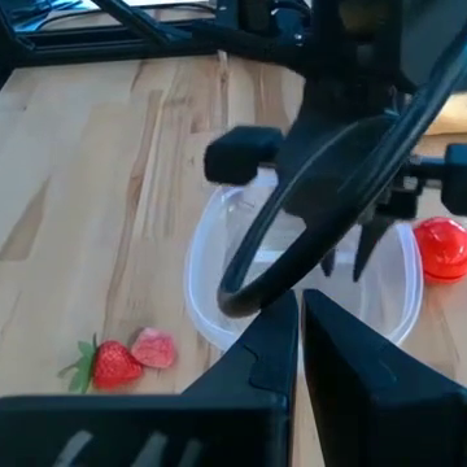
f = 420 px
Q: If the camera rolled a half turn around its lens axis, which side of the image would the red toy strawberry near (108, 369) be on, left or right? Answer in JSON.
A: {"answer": "right"}
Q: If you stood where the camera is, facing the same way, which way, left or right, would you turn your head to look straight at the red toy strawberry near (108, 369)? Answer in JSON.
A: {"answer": "left"}
